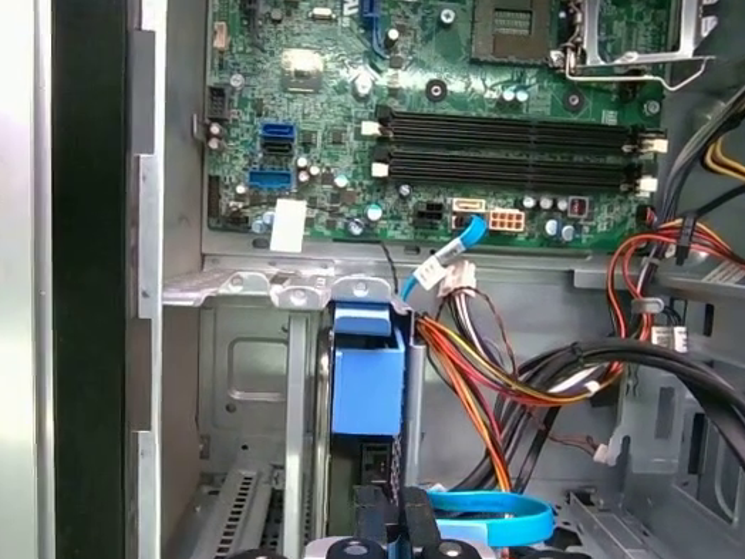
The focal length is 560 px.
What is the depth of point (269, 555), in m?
0.107
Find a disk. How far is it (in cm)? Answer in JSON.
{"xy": [368, 377], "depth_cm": 17.0}
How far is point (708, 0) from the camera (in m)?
0.276
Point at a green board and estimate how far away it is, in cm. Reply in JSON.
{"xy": [394, 68], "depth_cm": 29.8}
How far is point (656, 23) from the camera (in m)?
0.301
